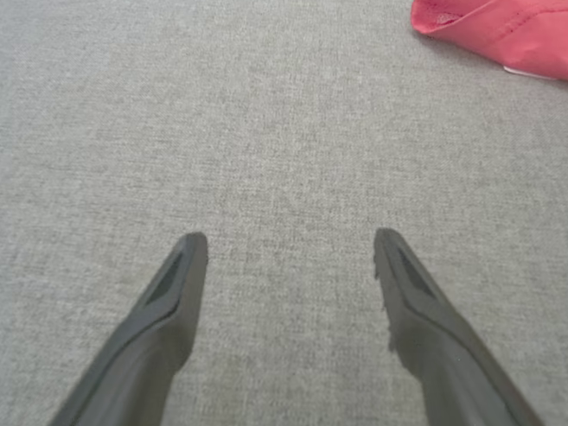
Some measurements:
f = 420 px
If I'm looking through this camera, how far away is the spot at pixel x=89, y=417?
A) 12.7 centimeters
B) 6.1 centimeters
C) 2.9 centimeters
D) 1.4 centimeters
B) 6.1 centimeters

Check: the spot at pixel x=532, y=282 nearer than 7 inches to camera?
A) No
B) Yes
B) Yes

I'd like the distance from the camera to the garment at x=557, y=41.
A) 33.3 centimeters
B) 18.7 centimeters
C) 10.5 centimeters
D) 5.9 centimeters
B) 18.7 centimeters

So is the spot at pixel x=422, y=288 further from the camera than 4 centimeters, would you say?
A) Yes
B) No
A) Yes

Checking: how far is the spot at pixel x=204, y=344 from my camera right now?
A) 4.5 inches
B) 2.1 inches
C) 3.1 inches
A) 4.5 inches

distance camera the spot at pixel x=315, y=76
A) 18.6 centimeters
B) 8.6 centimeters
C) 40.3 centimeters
A) 18.6 centimeters

